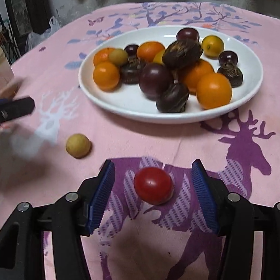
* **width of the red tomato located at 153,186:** 3.1 centimetres
